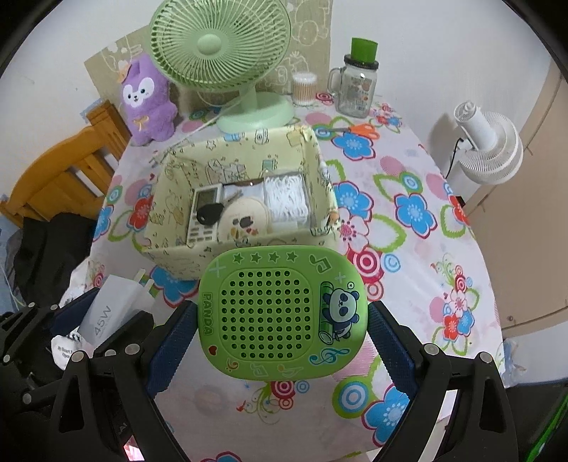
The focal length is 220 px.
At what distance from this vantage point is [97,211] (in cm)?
64.3

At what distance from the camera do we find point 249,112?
0.393m

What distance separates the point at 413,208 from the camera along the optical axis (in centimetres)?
30.3

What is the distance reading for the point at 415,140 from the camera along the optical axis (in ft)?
1.246

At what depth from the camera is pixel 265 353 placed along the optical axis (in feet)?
0.331

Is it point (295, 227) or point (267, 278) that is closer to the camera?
point (267, 278)

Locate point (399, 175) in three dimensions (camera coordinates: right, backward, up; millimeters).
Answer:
(206, -334, 121)

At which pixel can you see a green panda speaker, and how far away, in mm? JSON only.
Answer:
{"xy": [282, 315], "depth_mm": 106}

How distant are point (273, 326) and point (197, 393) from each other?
20.4 centimetres

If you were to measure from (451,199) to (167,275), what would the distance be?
49.3 cm

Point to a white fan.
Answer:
(486,148)

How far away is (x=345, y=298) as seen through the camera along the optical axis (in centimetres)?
10.7

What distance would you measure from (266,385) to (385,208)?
29.3cm

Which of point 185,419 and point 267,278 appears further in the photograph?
point 185,419

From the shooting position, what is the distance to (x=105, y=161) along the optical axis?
1.632 feet

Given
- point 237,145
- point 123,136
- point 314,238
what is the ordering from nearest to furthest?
point 314,238 < point 237,145 < point 123,136

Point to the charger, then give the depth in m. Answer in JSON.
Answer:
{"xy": [114, 306], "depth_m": 0.105}

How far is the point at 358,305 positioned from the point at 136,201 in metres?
0.411

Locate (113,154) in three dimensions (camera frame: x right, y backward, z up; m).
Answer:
(-0.487, -0.450, 0.255)

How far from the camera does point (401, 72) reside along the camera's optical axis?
0.403m
